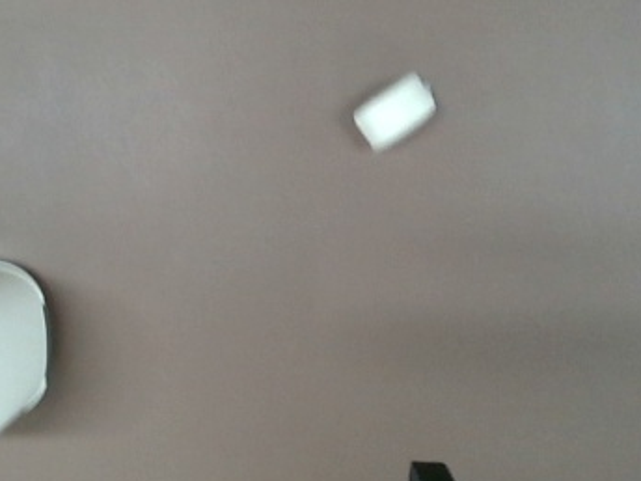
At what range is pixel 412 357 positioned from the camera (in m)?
0.642

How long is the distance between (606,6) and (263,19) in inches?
11.14

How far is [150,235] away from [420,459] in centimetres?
30.9

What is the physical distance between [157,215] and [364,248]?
18.1 cm

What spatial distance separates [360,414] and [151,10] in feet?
1.293

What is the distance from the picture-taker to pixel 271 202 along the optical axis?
2.040ft

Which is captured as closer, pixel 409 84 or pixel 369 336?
pixel 409 84

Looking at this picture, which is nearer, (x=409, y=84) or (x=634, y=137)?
(x=409, y=84)

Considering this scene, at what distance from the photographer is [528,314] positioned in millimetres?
643

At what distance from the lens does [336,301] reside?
0.633m

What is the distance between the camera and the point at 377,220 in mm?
628

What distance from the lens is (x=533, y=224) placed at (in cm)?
63.5

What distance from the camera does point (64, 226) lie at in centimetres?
61.4

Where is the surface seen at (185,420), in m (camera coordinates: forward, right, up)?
(0.638, -0.121, -0.161)

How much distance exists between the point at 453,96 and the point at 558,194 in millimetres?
122

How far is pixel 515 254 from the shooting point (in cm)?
63.7

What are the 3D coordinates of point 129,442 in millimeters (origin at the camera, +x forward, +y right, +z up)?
(637, -172, -182)

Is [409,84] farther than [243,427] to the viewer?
No

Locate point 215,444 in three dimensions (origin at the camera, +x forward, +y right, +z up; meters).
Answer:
(0.641, -0.095, -0.182)

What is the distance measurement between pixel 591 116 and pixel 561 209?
3.19 inches

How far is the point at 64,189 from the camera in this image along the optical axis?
61.1 cm
